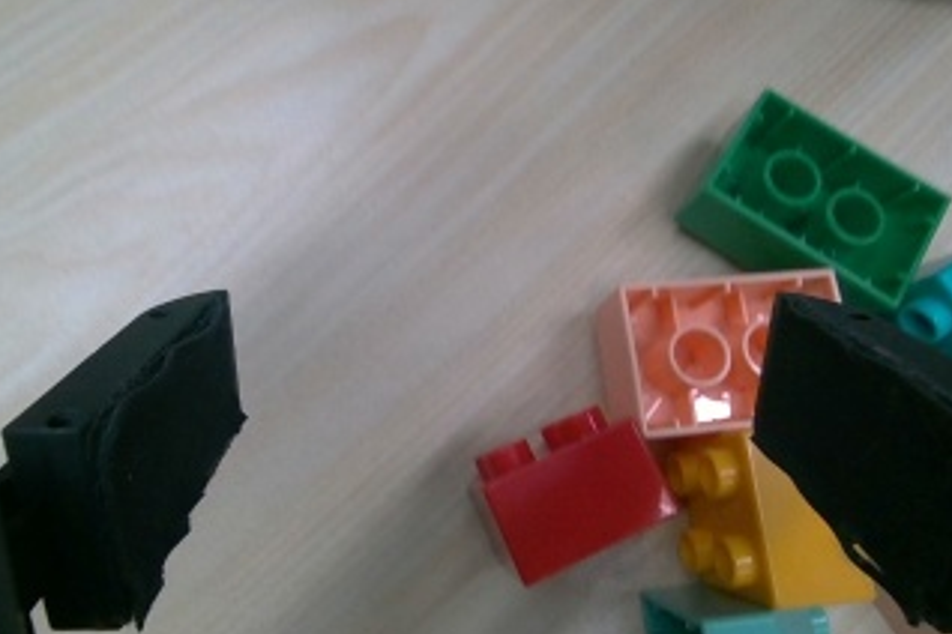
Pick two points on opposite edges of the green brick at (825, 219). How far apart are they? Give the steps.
True size: about 4.8 cm
Endpoints: (722, 158), (915, 273)
Size in pixels = sqrt((915 - 722)^2 + (273 - 158)^2) = 225 px
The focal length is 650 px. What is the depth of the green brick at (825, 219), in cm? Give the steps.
Distance from the camera = focal length * true size / size in pixels = 650 * 4.8 / 225 = 13.9 cm
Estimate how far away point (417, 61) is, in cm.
17.6
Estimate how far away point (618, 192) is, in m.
0.17
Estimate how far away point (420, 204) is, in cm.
16.5
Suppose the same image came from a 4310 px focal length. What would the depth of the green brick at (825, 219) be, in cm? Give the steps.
Distance from the camera = focal length * true size / size in pixels = 4310 * 4.8 / 225 = 91.9 cm
